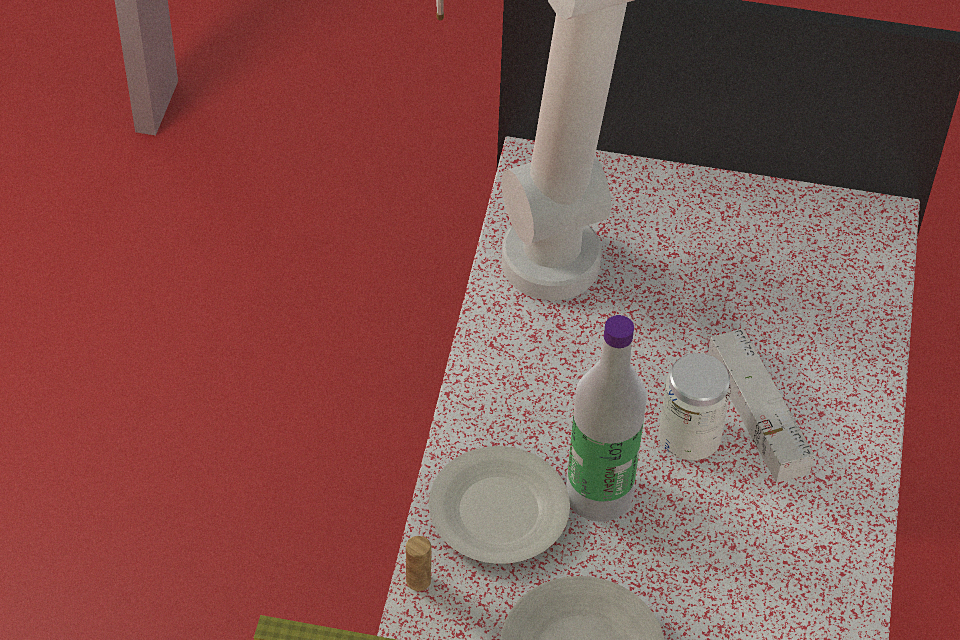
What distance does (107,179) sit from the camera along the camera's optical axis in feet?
11.852

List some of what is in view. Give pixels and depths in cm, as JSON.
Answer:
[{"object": "bottle", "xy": [607, 429], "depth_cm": 211.5}, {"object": "jar", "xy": [694, 406], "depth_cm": 222.8}]

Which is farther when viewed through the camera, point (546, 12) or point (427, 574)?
point (546, 12)

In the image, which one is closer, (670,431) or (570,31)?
(570,31)

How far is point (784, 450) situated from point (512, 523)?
0.321 m

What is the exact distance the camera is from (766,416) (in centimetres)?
230.2

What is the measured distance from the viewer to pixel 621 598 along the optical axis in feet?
7.105

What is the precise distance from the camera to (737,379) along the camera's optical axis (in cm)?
233.5

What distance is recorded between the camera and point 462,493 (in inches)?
89.14

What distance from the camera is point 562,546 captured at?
7.310 ft

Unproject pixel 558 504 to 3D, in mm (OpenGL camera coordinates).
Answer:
(88, -207, -2248)

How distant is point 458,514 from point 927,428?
1301 millimetres

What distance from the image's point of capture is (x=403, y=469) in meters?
3.225

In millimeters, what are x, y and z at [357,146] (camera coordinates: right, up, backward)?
(-225, 319, -3679)

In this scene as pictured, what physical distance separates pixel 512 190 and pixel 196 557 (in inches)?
40.17

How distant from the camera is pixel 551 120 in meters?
2.228

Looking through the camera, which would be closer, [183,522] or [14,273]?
[183,522]

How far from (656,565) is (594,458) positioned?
0.498ft
